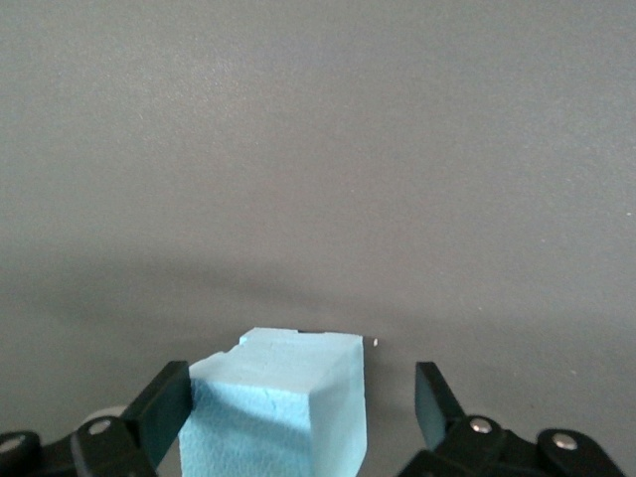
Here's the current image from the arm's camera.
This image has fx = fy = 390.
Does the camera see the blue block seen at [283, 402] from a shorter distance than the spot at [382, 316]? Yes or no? yes
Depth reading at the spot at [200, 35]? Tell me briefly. Looks like 7.7 inches.
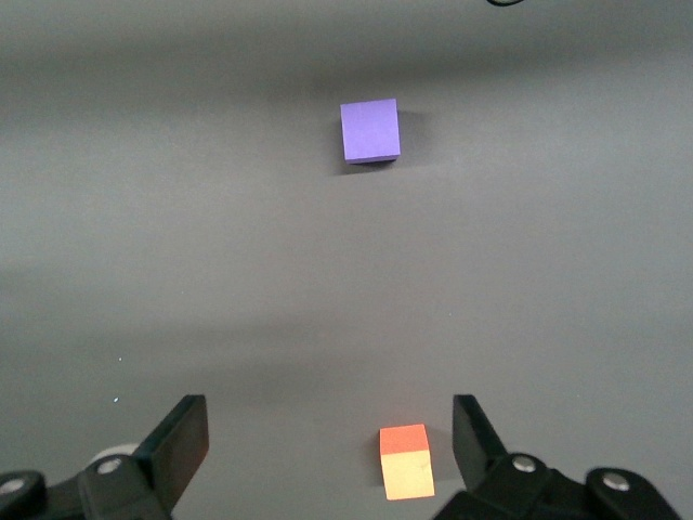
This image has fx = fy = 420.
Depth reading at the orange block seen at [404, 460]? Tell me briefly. Looks like 20.5 inches.
